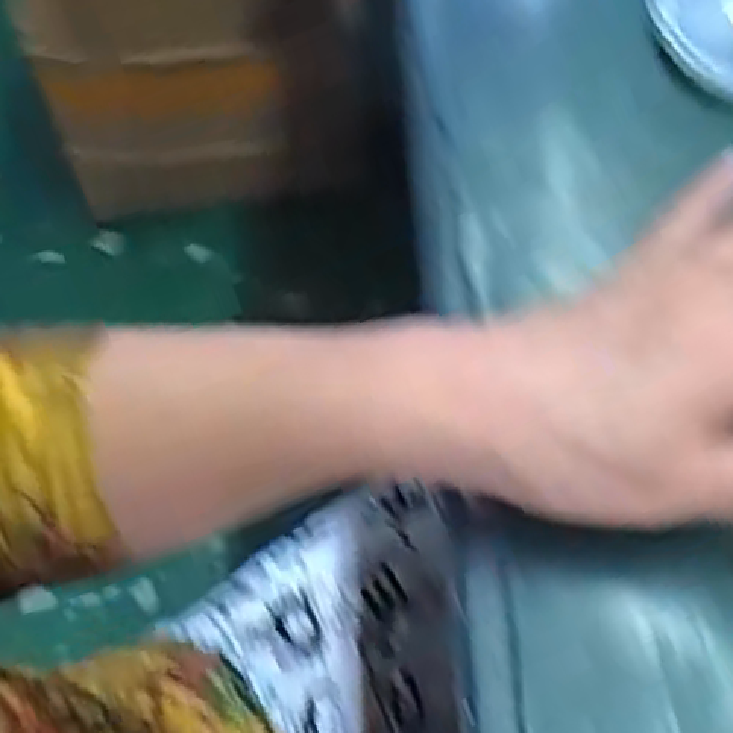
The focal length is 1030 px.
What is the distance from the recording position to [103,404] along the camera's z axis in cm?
32.5

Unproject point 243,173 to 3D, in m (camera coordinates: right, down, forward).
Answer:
(-0.141, -0.225, 1.226)

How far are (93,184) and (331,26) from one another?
1.068 feet

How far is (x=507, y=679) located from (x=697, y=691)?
5.3 centimetres

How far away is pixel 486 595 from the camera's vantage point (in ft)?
0.99

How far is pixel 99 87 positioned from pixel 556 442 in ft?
2.85

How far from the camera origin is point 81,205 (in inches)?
49.66

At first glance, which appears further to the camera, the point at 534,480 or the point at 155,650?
the point at 155,650

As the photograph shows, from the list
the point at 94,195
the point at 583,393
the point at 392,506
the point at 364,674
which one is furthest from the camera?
the point at 94,195

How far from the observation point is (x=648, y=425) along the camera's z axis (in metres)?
0.27

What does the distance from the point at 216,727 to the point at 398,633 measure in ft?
0.29

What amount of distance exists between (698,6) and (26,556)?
0.33 m

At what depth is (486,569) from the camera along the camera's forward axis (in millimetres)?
308

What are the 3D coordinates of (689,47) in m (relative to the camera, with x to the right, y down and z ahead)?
(0.128, -0.126, 0.398)

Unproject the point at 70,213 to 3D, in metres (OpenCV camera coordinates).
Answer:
(-0.348, -0.182, 1.270)

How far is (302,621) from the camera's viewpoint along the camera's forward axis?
0.47 metres

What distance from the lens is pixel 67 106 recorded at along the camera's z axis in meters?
1.05

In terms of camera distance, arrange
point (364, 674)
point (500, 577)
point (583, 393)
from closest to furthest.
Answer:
point (583, 393) → point (500, 577) → point (364, 674)

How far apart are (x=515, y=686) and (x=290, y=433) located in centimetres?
10.1

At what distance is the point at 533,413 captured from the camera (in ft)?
0.91

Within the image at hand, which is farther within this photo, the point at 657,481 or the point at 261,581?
the point at 261,581

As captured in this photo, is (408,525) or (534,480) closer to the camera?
(534,480)

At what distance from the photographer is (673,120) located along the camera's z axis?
1.396ft
